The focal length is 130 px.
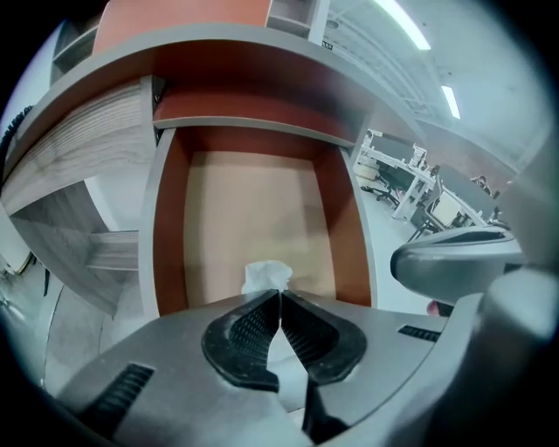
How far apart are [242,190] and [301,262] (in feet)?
0.364

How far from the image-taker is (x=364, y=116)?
11.5 centimetres

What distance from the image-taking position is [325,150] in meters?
0.167

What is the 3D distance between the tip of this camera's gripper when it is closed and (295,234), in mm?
63

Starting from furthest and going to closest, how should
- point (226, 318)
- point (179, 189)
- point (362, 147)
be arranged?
point (362, 147)
point (179, 189)
point (226, 318)

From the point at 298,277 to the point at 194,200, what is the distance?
0.147 m

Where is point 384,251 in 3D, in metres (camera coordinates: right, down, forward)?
(1.268, 0.336, 1.299)

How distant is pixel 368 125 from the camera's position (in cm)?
12.0

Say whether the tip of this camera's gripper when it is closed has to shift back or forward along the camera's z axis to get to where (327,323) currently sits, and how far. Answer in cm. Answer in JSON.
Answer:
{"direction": "back", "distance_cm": 5.6}

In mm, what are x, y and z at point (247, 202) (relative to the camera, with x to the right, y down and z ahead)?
(-36, -23, 148)

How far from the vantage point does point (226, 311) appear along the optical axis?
6.5 centimetres

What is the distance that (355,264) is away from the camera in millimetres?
129

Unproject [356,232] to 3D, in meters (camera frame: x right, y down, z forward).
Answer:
(0.085, 0.011, 0.130)

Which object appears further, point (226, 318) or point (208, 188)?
point (208, 188)

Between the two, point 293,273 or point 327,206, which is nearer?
point 293,273

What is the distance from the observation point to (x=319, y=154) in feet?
0.590

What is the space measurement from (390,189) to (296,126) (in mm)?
2742

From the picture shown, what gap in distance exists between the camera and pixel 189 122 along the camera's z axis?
0.080m

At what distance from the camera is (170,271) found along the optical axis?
0.272ft

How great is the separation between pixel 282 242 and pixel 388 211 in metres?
2.339

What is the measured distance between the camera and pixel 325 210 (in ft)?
0.576

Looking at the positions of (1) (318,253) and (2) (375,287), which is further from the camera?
(1) (318,253)

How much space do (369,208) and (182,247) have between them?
88.24 inches

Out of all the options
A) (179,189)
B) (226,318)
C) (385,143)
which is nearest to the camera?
(226,318)

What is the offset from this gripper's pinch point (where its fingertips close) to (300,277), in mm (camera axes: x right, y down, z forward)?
(17, 11, 37)

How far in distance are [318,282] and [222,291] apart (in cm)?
11.2

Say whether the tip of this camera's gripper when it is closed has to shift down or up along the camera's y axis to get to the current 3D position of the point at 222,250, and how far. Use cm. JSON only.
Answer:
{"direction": "up", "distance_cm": 2.5}
